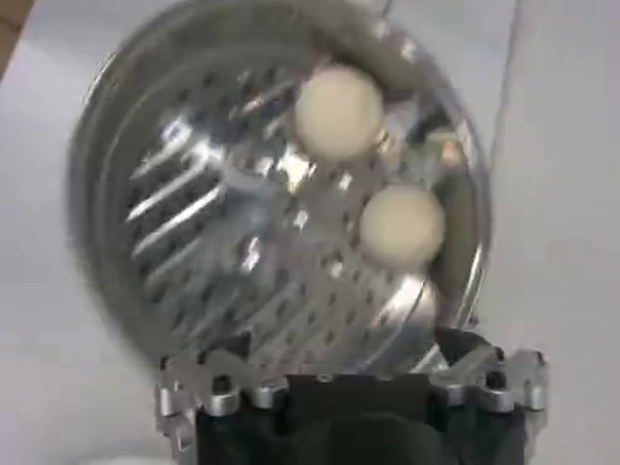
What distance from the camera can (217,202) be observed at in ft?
1.076

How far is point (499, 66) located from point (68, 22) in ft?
1.882

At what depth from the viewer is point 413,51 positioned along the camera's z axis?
0.329 m

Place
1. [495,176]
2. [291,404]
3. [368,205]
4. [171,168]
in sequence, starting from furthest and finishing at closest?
1. [495,176]
2. [368,205]
3. [171,168]
4. [291,404]

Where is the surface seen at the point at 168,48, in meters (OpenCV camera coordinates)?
(-0.096, -0.125, 0.290)

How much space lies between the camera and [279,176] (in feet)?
1.134

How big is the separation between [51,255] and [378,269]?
0.329 meters

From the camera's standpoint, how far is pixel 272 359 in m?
0.326

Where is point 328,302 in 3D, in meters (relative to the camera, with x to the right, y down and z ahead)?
(0.016, 0.058, 0.346)

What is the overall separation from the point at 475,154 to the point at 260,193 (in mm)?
176

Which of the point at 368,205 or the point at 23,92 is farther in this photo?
the point at 23,92

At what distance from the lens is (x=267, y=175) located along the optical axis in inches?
13.50

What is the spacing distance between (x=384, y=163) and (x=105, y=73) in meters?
0.229

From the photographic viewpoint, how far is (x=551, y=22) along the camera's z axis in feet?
1.948

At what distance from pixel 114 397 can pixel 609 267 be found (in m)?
0.519

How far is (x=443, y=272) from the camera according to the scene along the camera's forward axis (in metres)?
0.344

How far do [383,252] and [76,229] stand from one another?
0.226 metres

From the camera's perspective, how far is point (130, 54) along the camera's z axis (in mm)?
255

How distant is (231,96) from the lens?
34.4cm

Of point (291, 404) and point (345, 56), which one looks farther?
point (345, 56)

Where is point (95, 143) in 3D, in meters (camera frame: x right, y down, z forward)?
(-0.130, -0.054, 0.259)

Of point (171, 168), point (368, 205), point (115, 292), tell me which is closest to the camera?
point (115, 292)
